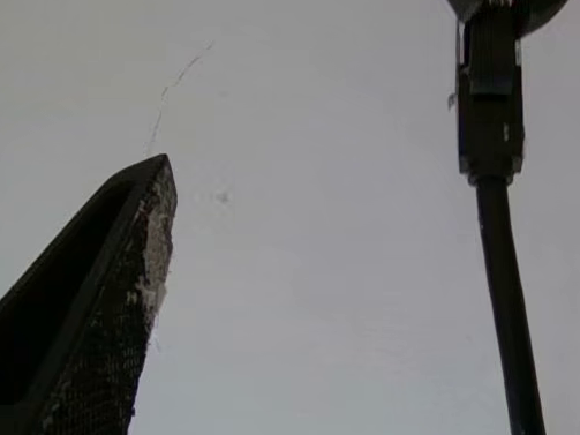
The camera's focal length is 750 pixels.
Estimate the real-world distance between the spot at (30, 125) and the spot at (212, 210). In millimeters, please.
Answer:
132 millimeters
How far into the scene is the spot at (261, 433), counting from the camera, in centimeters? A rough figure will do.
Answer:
51 centimeters
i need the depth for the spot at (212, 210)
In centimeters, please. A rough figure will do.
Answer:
53 centimeters
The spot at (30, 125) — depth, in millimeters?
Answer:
526 millimeters
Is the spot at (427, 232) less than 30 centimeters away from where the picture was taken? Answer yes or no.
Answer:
no
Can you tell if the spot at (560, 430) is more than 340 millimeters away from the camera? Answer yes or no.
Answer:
yes
